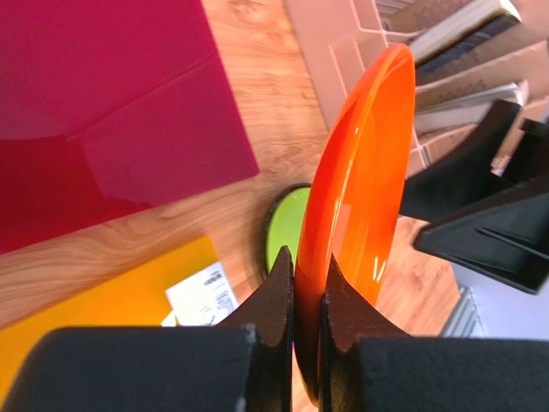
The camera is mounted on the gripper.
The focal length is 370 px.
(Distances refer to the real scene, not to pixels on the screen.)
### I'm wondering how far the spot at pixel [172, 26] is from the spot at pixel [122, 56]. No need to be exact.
They're about 0.07 m apart.

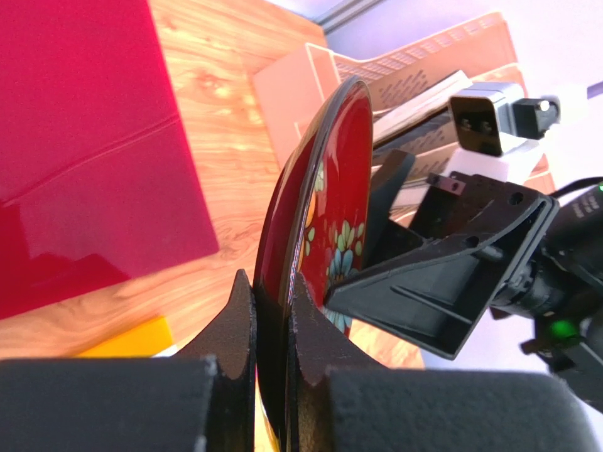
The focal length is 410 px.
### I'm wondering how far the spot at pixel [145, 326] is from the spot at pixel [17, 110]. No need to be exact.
They're about 0.18 m apart.

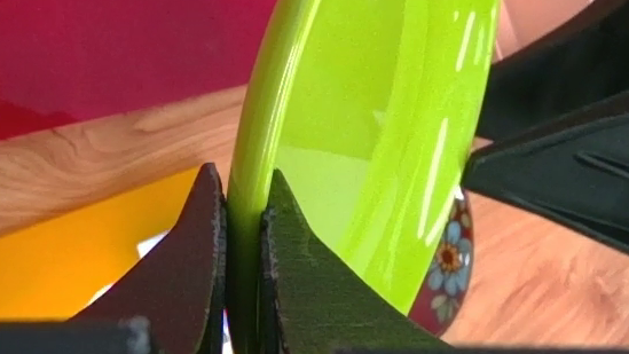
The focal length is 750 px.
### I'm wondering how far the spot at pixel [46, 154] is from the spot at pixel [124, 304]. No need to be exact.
They're about 0.27 m apart.

